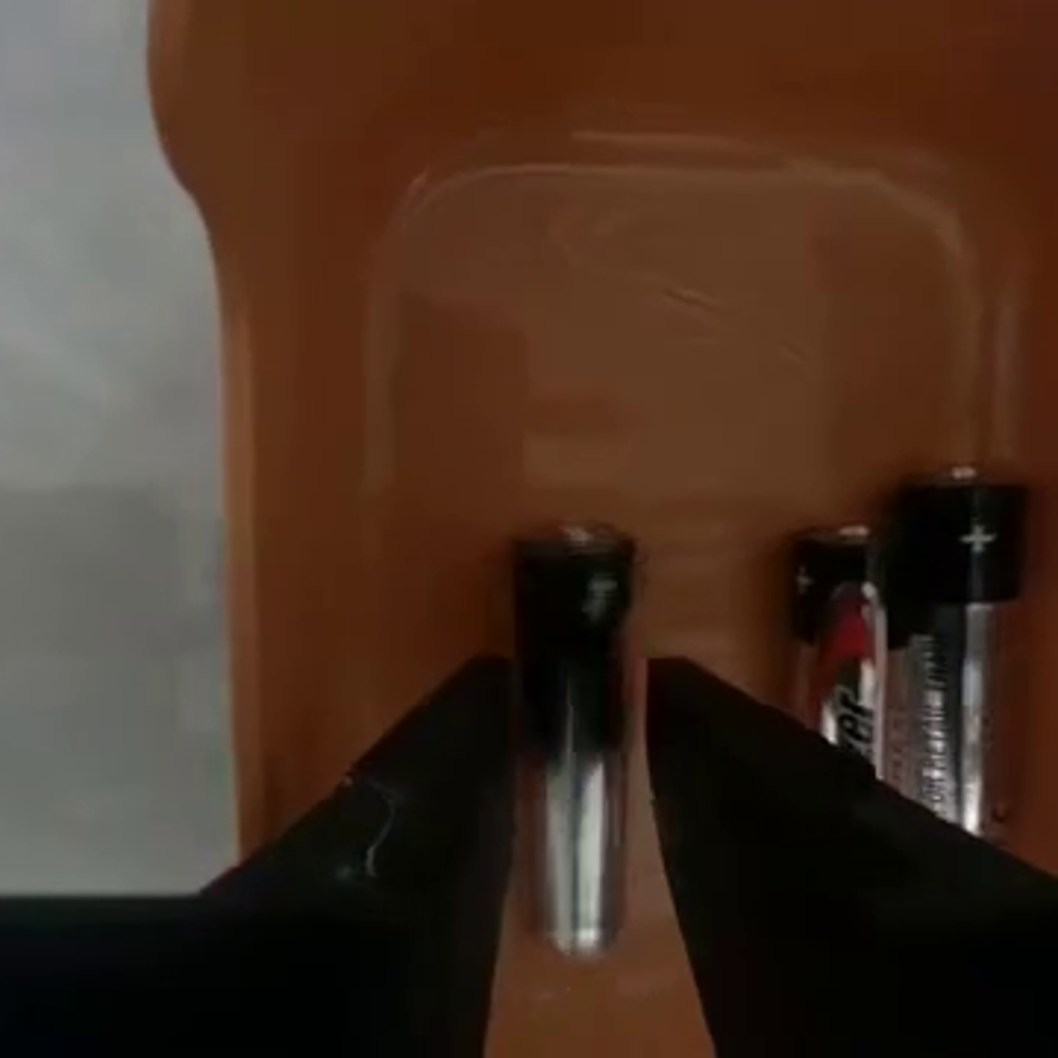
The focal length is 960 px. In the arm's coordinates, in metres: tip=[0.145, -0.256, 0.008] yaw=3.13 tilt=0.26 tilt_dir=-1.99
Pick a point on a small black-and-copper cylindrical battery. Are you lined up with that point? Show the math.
Small black-and-copper cylindrical battery: pixel (577, 556)
Going straight down, the gripper lands at: (575, 695)
Error right in the picture ≈ -0.001 m
Error up in the picture ≈ 0.016 m
Picture right, in the arm's axes = (cos(yaw), sin(yaw)) = (cos(3.13), sin(3.13)) = (-1.000, 0.012)
Picture up, in the arm's axes = (-sin(yaw), cos(yaw)) = (-0.012, -1.000)
Move = error right · picture right + error up · picture up = -0.001 · (-1.000, 0.012) + 0.016 · (-0.012, -1.000) = (0.001, -0.016) m
New position = tip + move = (0.145, -0.256) + (0.001, -0.016) = (0.146, -0.272) m
Distance to move = √(0.001² + (-0.016)²) = 0.016 m
Lined up (within 0.02 m)? 0.016 < 0.02, so yes
